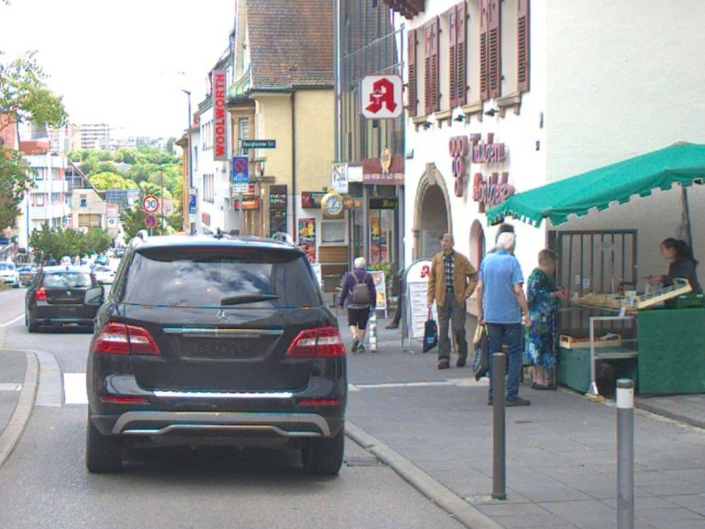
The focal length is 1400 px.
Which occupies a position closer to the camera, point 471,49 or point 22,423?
point 22,423

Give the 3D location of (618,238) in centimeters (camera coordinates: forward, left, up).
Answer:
(1798, -327, 31)

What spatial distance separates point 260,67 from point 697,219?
1444 inches

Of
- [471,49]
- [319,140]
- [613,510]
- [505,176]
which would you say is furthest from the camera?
[319,140]

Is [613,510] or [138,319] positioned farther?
[138,319]

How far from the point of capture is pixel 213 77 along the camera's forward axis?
6432 cm

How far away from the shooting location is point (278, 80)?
52970 mm

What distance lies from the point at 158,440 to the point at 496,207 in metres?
11.2

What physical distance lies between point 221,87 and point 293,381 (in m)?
56.0

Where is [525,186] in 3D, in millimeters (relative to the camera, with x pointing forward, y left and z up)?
(18968, -2262, 992)

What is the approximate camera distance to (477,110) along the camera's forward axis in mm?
21237

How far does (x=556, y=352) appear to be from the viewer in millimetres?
16629

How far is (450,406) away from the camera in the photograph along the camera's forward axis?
594 inches

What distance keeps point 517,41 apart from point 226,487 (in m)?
11.5

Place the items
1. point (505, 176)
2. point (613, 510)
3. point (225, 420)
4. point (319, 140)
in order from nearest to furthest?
point (613, 510), point (225, 420), point (505, 176), point (319, 140)

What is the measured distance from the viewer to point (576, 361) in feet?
53.4

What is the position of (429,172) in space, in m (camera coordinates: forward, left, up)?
(24.74, -1.31, 1.53)

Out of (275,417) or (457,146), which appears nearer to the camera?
(275,417)

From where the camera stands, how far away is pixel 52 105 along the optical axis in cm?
1791

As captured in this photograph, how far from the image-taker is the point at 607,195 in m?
15.0

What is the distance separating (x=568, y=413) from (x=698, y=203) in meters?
4.88

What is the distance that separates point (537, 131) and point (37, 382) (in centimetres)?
708

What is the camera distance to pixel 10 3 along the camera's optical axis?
64.4 feet
